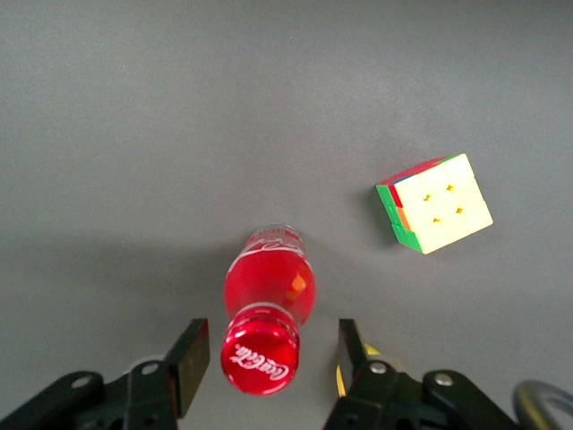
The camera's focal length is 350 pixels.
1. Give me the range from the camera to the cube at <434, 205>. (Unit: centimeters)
22.4 centimeters or so.
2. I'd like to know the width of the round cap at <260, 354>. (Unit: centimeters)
Approximately 2.6 centimeters.
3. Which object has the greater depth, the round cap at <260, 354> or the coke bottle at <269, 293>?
The coke bottle lies farther out.
